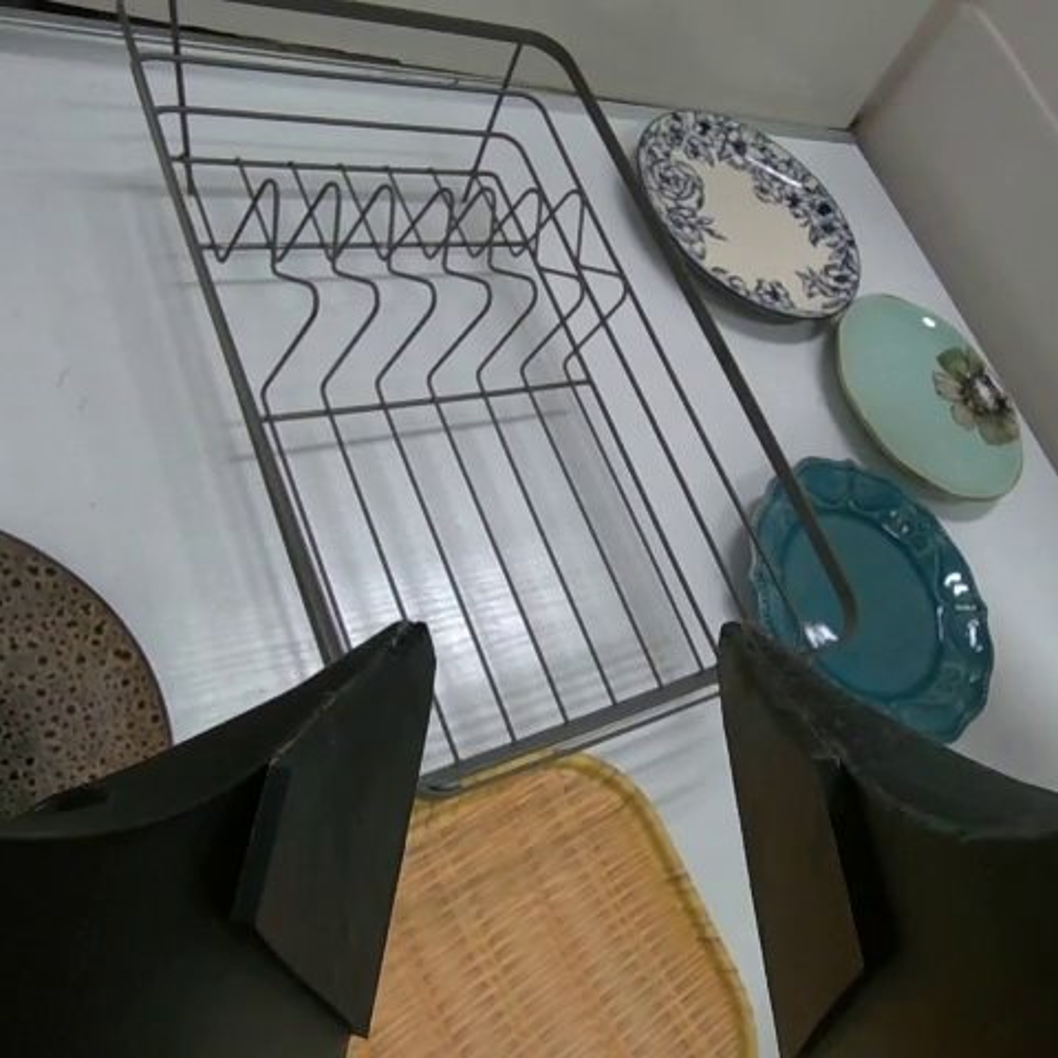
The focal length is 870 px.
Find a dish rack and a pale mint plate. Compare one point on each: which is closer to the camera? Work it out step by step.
Dish rack: pixel (494, 461), depth ≈ 50.1 cm
Pale mint plate: pixel (915, 380), depth ≈ 73.7 cm
Comparison: 50.1 < 73.7
Answer: dish rack
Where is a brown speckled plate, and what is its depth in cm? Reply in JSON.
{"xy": [29, 695], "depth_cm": 34.3}
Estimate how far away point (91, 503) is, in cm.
39.0
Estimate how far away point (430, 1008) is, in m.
0.356
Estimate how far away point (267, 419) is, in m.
0.444
